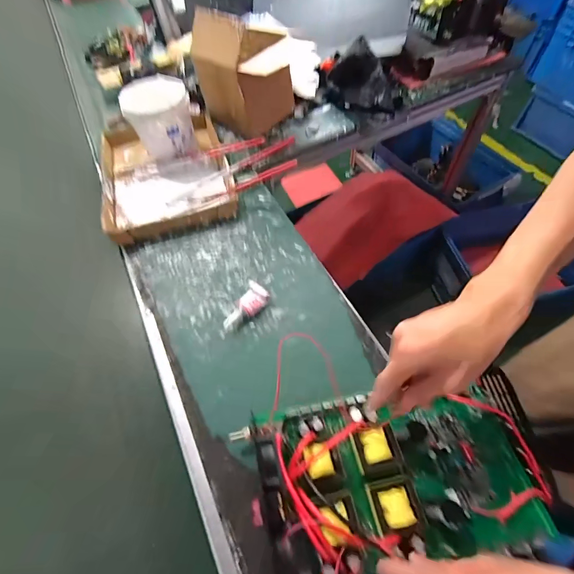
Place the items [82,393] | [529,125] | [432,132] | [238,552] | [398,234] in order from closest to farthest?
[238,552]
[82,393]
[398,234]
[432,132]
[529,125]

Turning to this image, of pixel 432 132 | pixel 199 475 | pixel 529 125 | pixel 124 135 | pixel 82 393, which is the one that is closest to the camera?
pixel 199 475

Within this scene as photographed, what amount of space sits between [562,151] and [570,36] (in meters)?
0.665

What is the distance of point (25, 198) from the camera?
41.00 inches

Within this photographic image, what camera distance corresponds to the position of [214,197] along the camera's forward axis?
574 mm

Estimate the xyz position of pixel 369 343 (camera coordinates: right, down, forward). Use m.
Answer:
(0.117, 0.079, 0.449)

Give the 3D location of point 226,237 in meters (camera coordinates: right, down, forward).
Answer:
(-0.106, -0.088, 0.559)

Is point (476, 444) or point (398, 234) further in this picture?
point (398, 234)

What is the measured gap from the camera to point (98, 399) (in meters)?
0.500

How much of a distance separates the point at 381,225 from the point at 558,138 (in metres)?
1.404

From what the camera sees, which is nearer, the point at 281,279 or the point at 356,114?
the point at 281,279

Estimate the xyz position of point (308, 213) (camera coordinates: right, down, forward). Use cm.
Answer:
(8.3, -28.3, 122.1)

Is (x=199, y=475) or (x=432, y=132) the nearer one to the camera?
(x=199, y=475)

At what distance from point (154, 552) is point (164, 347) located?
234mm

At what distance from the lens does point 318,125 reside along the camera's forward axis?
2.335ft

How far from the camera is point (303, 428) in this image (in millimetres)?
360

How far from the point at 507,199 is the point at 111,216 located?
1.307m

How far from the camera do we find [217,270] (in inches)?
20.67

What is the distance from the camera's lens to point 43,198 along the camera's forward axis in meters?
1.062

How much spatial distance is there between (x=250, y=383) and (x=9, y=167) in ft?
3.668

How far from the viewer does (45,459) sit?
16.58 inches

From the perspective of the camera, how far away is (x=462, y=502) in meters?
0.339

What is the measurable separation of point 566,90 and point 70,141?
216.7 cm
